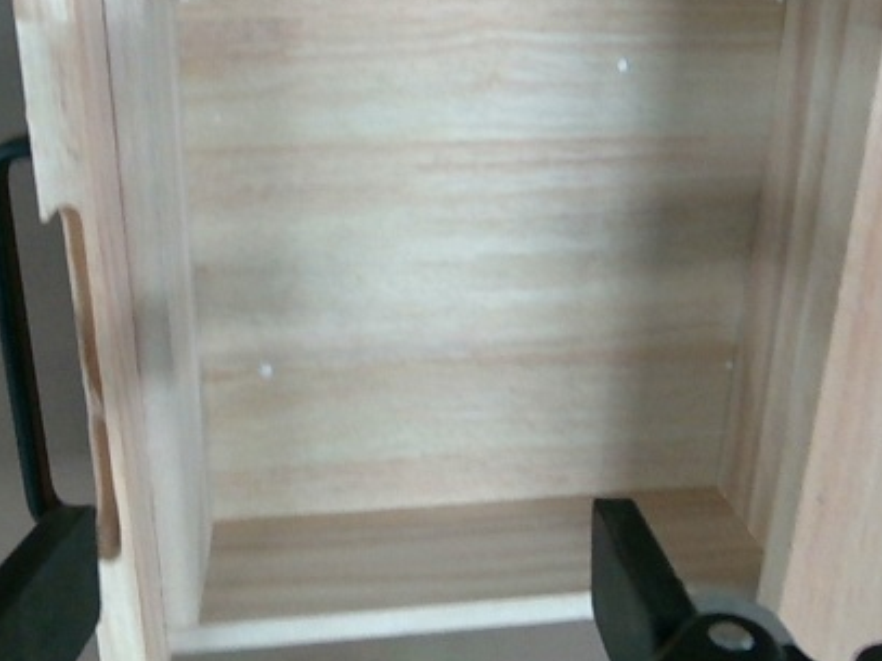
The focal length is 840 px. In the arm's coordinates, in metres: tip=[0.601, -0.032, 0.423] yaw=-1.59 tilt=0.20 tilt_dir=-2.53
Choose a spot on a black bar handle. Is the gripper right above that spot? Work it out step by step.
Black bar handle: pixel (18, 323)
Spot straight below the gripper: (312, 174)
Gap right in the picture ≈ -0.112 m
Gap up in the picture ≈ -0.037 m
Picture right, in the arm's axes = (cos(yaw), sin(yaw)) = (cos(-1.59), sin(-1.59)) = (-0.019, -1.000)
Picture up, in the arm's axes = (-sin(yaw), cos(yaw)) = (1.000, -0.019)
Move = gap right × picture right + gap up × picture up = -0.112 × (-0.019, -1.000) + (-0.037) × (1.000, -0.019) = (-0.035, 0.113) m
Goal = tip + move = (0.601, -0.032) + (-0.035, 0.113) = (0.566, 0.081) m
Length of the move = √((-0.035)² + 0.113²) = 0.118 m
Lined up (within 0.02 m)? 0.118 ≥ 0.02, so no
